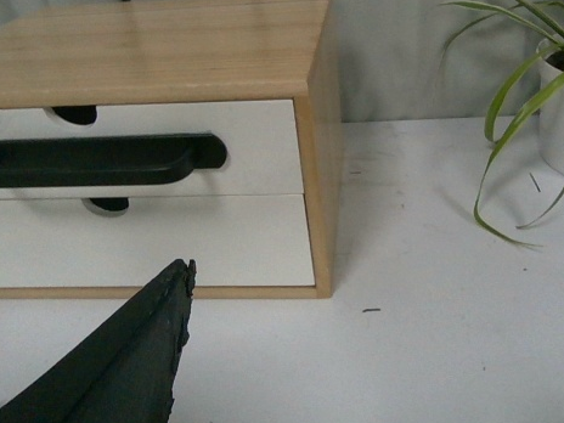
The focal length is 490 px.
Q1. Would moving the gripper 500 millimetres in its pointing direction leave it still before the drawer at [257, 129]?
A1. no

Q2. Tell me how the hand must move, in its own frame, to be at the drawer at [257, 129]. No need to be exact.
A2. In gripper coordinates, the offset from the fingertips to the drawer at [257, 129] is 0.06 metres left, 0.08 metres down and 0.22 metres forward.

